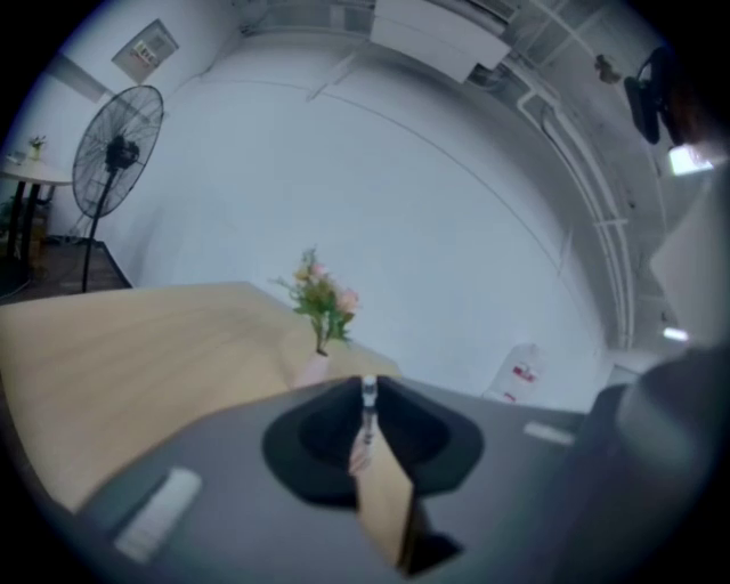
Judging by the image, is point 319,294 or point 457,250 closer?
point 319,294

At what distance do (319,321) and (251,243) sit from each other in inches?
32.25

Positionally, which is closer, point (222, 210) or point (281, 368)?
point (281, 368)

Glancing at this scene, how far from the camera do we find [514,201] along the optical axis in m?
1.07

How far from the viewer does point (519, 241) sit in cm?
109.5

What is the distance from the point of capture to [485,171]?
1.01m

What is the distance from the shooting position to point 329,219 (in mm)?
895

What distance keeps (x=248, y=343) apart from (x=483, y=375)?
5.044ft

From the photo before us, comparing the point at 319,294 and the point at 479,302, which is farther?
the point at 479,302

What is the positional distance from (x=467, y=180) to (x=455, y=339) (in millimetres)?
1119

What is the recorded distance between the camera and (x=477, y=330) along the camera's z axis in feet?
3.56

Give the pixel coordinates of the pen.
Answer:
[367, 402]

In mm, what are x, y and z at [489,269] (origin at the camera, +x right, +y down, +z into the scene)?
(869, -154, 1063)

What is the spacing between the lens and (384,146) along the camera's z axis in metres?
0.90

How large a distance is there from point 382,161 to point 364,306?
35.19 inches

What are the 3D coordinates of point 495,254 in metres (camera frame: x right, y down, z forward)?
(0.930, -0.265, 1.063)

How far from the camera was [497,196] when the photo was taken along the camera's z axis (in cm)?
104.2

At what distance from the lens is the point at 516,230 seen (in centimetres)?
108.4
